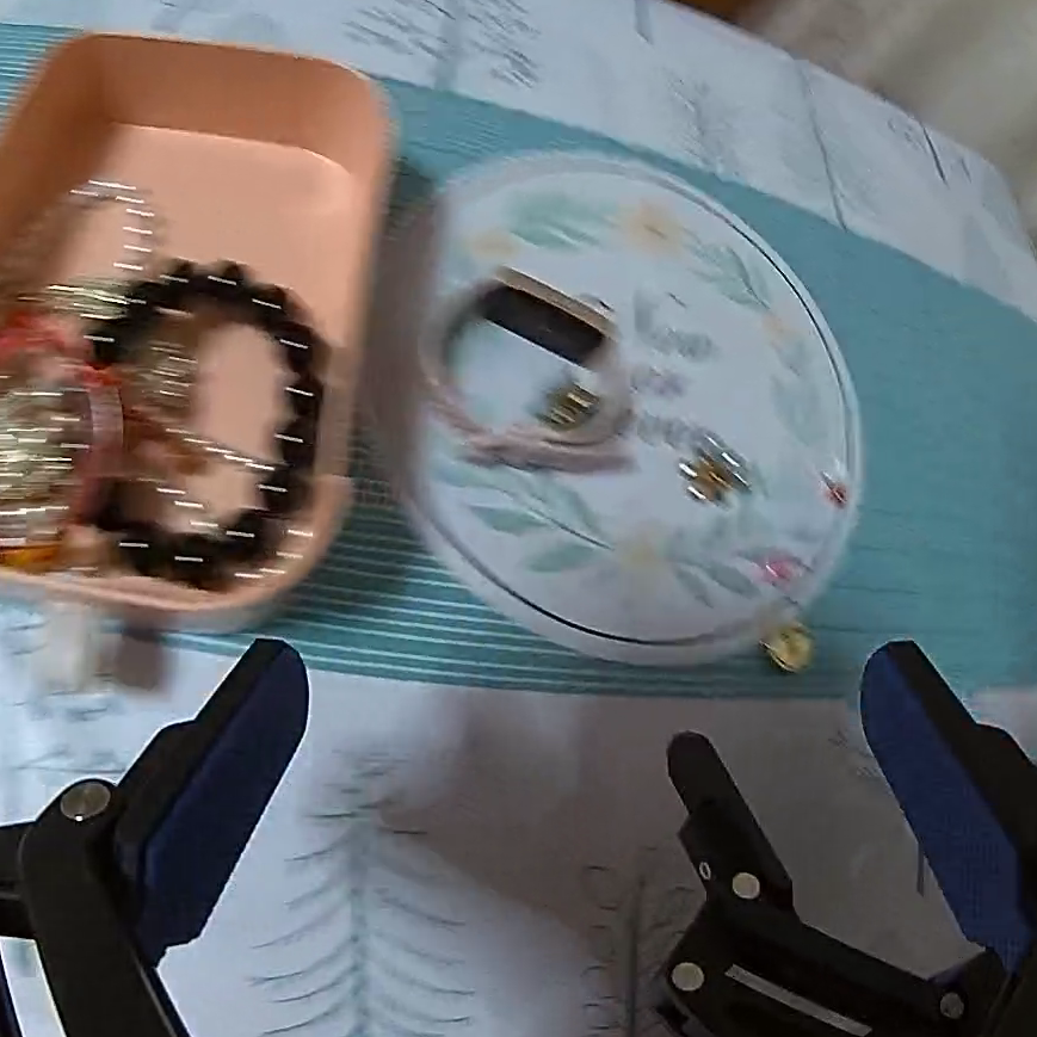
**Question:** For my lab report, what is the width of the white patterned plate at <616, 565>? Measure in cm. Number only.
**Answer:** 19.9

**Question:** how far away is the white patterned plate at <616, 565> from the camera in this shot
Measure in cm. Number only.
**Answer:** 23.3

